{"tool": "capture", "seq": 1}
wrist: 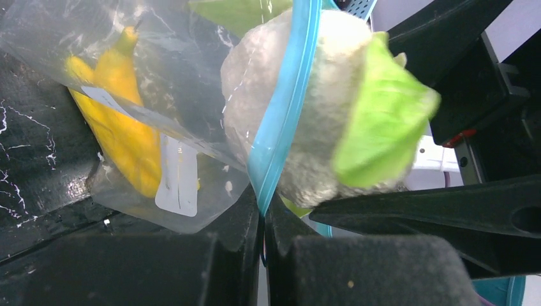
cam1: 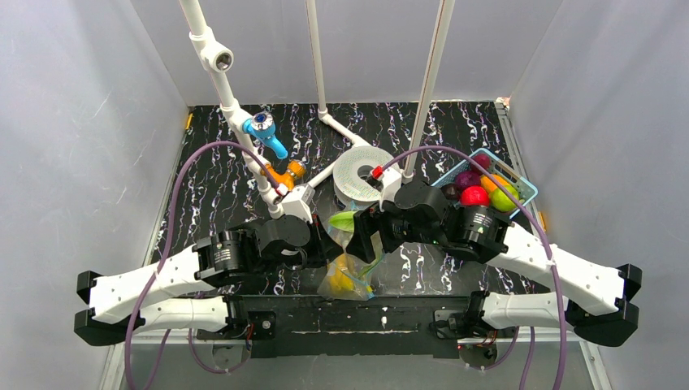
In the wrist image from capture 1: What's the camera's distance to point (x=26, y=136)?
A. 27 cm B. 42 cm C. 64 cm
A.
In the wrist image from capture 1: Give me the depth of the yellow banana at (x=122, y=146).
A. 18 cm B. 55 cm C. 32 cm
C.
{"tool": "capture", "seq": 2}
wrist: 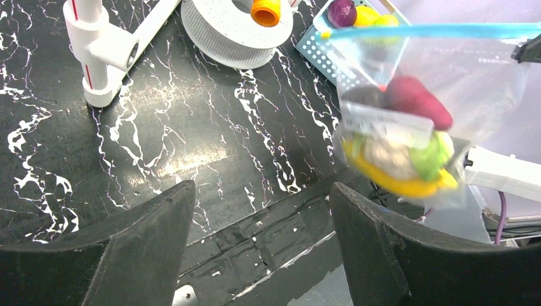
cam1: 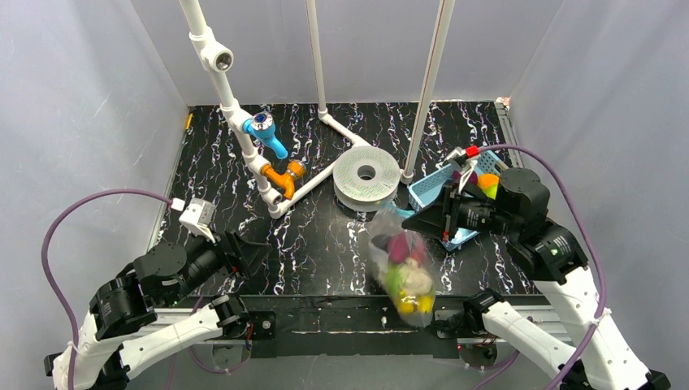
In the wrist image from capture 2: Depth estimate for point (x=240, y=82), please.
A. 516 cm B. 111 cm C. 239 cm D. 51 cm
D.
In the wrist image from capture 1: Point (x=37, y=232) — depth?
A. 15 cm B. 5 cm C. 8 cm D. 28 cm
D.
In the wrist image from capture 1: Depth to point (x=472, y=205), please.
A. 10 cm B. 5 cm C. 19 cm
A.
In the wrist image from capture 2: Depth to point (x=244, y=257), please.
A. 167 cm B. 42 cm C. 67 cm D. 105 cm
B.
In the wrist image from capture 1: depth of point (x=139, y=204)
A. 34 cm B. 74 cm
A.
